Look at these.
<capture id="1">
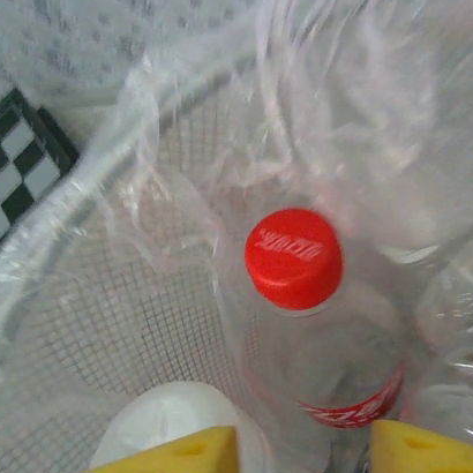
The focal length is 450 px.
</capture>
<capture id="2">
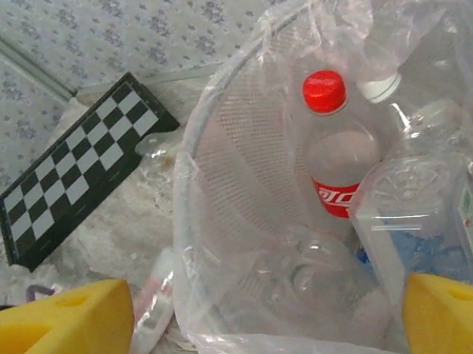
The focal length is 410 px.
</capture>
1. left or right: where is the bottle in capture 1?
Right.
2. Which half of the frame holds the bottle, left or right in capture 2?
Right.
